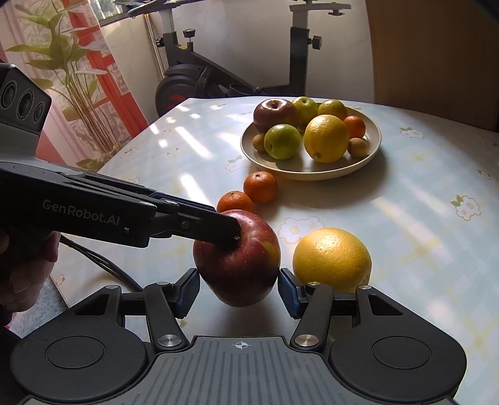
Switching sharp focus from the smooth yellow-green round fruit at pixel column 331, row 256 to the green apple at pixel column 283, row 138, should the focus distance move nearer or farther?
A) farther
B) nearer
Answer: A
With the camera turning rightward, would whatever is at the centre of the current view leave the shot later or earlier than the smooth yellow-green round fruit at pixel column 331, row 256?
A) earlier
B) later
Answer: A
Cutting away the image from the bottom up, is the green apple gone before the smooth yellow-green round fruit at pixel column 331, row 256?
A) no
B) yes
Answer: A
